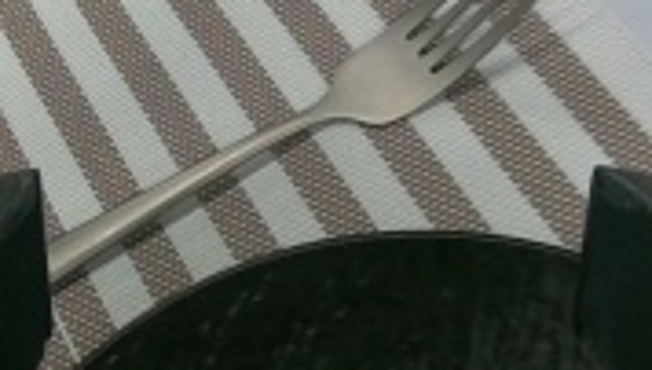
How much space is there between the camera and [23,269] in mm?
86

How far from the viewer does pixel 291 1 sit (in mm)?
226

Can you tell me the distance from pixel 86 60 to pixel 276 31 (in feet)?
0.18

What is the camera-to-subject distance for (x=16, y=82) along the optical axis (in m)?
0.22

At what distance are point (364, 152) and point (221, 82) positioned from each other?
4.5 cm

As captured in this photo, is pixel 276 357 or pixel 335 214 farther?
pixel 335 214

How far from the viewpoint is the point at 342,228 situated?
0.660 ft

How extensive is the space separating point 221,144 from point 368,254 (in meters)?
0.06

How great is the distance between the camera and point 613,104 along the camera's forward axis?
0.684ft

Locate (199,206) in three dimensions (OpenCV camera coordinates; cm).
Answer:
(-3.3, 0.6, 20.6)

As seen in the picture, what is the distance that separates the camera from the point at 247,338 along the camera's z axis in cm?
17.6

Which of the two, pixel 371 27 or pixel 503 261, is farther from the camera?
pixel 371 27

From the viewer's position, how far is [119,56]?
0.732ft

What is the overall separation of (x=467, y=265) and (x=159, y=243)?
0.08 m

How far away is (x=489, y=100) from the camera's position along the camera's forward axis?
210 millimetres

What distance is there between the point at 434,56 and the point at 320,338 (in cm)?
8.3

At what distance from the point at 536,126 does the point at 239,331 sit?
3.62 inches

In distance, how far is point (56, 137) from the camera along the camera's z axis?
0.22m

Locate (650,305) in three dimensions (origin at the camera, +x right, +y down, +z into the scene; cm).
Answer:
(3.5, 1.3, 9.0)

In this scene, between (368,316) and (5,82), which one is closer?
(368,316)

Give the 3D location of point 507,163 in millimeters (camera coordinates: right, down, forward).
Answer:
(45, -6, 204)
